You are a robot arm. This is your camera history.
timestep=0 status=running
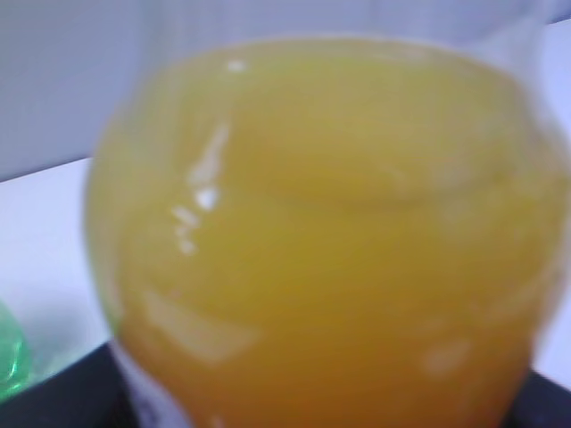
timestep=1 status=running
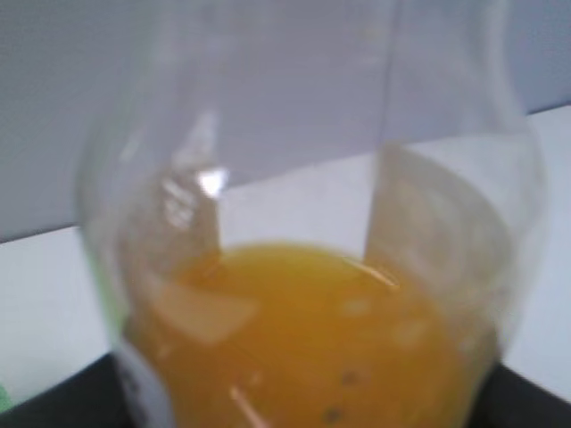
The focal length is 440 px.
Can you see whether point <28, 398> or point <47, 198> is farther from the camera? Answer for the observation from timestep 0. The more distant is point <47, 198>.
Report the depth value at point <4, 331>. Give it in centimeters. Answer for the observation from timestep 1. Roughly 21.6cm.
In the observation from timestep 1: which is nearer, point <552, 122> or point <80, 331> Should be point <80, 331>.
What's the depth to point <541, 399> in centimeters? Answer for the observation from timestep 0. About 6.8cm from the camera.
